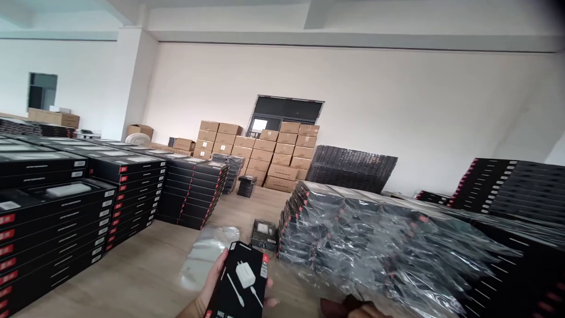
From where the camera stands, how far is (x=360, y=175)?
268.3 cm

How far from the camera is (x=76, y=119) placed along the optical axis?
2236 millimetres

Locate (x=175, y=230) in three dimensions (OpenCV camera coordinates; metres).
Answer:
(-0.390, 0.358, 0.461)

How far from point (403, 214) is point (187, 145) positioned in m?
3.31

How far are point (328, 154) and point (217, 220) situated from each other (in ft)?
7.99

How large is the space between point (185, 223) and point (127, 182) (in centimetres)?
33.5

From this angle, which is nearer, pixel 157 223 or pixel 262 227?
pixel 157 223

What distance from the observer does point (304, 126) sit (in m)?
2.43

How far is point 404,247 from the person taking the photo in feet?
1.64

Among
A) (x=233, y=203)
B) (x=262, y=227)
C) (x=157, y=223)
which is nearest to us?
(x=157, y=223)

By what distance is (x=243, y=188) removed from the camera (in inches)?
38.53

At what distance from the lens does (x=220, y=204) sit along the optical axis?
774 millimetres

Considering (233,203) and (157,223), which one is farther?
(233,203)

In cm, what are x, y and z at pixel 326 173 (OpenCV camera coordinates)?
(64.6, 28.9, 260.4)

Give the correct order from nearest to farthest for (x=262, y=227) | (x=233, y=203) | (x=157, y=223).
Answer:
(x=157, y=223)
(x=262, y=227)
(x=233, y=203)

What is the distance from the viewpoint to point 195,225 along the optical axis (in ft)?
1.67

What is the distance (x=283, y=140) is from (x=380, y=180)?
5.517 ft

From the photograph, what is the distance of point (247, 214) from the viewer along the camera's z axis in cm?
74.3

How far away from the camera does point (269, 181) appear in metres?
2.19

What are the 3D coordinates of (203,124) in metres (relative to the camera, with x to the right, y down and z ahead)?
(-1.371, -0.829, 2.294)

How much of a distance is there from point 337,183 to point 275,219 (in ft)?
6.33

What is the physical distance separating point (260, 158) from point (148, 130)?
271.7 centimetres
